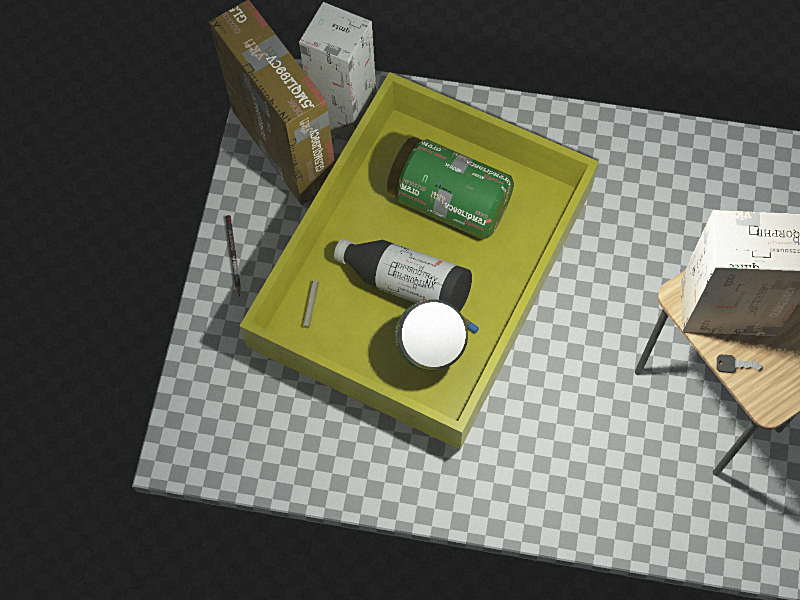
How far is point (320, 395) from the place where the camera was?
1.623 meters

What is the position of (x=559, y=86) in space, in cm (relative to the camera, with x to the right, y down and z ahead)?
(31.5, -42.2, 257.3)

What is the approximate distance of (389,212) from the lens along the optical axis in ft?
5.623

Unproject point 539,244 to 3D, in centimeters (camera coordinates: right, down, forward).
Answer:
(18.1, -7.2, 169.3)

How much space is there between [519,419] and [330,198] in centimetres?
37.1

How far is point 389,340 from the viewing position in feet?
5.399

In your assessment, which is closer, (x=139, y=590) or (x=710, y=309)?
(x=710, y=309)

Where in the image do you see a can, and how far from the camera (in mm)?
[431, 334], 1551 mm

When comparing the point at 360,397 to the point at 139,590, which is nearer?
the point at 360,397

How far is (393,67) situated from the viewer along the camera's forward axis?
2.596 meters

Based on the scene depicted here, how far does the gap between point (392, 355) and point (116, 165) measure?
1088 mm

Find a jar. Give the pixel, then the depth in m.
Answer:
[450, 186], 1.632 m

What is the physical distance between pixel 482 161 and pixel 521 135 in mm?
86

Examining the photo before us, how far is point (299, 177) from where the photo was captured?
5.426 ft

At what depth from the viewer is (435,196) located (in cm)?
164.0

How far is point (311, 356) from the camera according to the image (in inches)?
61.53

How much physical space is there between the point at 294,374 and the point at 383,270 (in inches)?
6.80

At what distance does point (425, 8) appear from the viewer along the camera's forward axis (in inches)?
104.24

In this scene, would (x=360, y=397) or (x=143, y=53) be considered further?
(x=143, y=53)
